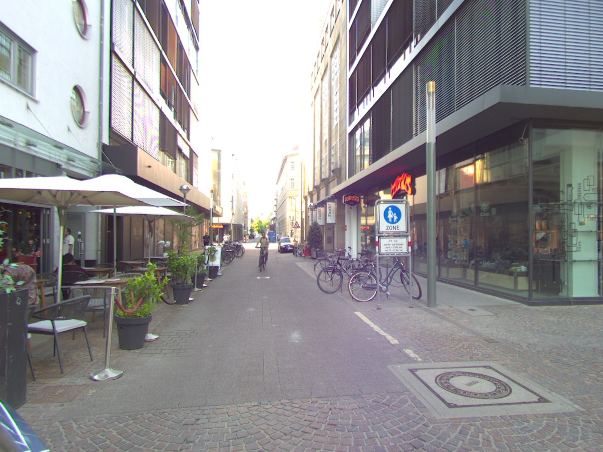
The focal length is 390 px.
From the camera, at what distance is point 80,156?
1255 cm

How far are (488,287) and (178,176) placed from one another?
22.9 meters

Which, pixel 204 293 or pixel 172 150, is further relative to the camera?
pixel 172 150

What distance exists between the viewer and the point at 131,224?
57.0 ft

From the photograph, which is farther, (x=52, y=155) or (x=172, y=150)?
(x=172, y=150)

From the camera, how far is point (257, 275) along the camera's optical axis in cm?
1664

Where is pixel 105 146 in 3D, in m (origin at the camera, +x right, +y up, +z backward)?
(-6.95, 2.74, -14.10)

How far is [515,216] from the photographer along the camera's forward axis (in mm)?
24700

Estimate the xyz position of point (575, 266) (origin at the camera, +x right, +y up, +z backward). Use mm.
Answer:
(6107, -884, -8382)

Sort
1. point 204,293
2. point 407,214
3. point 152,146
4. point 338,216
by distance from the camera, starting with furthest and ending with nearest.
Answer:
point 338,216 → point 152,146 → point 204,293 → point 407,214

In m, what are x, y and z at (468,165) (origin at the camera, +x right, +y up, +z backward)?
(5.60, 1.98, -12.77)

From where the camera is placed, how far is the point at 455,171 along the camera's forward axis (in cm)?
1350

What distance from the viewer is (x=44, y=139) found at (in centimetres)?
1066

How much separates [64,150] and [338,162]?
65.0 feet

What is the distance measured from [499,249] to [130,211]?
11.2 metres

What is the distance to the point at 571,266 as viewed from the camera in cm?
833

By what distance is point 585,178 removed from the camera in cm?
830

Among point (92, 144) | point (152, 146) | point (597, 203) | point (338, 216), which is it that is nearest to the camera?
point (597, 203)

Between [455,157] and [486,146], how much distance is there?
5.06 feet

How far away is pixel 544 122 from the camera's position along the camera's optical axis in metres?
8.12

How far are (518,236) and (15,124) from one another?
2599 centimetres

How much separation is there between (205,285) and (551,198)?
16.9m

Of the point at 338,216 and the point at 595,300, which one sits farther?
the point at 338,216
